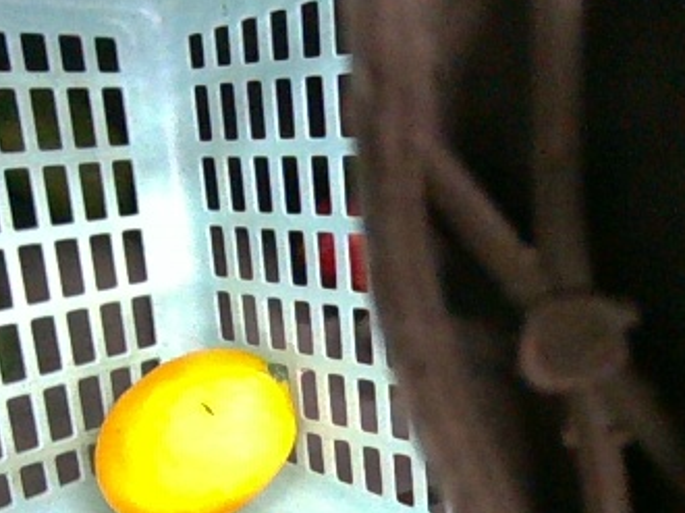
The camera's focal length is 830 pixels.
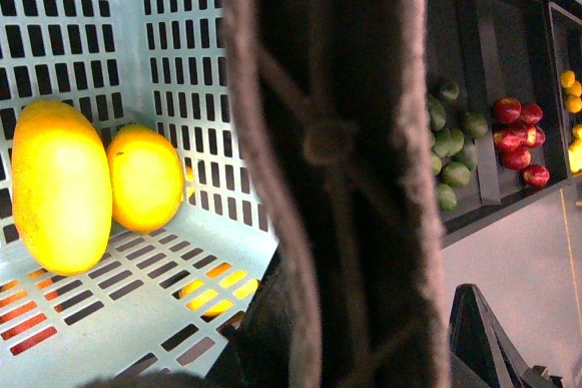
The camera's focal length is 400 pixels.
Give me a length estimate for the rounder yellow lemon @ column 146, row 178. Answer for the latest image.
Roughly 8.3 cm.
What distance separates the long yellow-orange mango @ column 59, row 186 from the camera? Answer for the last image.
It's about 25.2 cm away.
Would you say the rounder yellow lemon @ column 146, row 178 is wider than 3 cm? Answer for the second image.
yes
